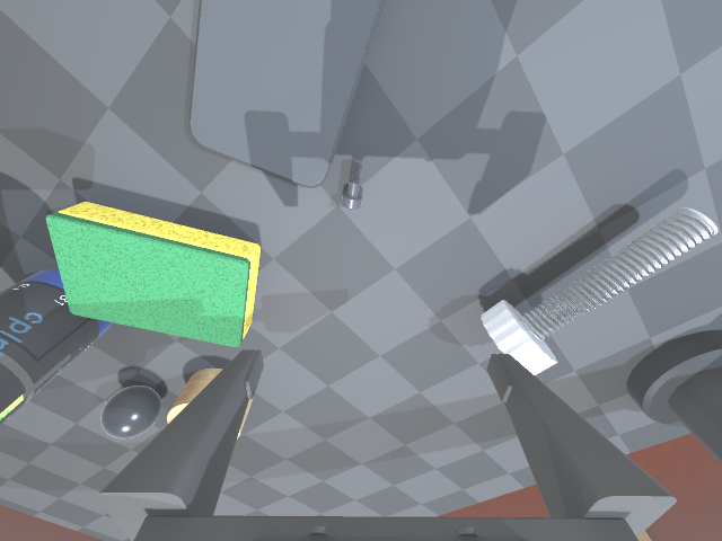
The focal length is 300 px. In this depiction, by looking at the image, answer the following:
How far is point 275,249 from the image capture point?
19.4 cm

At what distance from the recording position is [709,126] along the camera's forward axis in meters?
0.155

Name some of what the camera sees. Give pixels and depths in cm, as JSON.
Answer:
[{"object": "bolt", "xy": [353, 184], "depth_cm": 16.3}, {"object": "sponge", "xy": [155, 273], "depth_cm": 17.3}, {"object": "ball", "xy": [131, 411], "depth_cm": 23.2}]

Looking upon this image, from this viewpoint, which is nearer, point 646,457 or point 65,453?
point 65,453

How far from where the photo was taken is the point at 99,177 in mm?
172

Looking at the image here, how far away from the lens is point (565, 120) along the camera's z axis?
0.154 metres

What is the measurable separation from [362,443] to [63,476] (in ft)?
1.137

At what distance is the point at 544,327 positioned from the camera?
0.184 m

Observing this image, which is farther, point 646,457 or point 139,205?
point 646,457

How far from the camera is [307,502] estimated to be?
14.31 inches

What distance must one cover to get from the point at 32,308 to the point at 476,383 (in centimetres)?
31.0

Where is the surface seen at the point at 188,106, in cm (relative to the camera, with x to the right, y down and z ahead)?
(-8.8, -8.4, 15.3)

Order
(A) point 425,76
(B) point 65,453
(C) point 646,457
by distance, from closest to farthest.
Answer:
1. (A) point 425,76
2. (B) point 65,453
3. (C) point 646,457

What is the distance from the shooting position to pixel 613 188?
0.171m

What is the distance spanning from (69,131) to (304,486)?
15.06 inches

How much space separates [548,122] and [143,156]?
0.715 feet

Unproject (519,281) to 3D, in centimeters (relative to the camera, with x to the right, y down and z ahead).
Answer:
(10.7, 0.7, 20.3)

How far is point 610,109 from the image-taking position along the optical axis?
0.498 feet
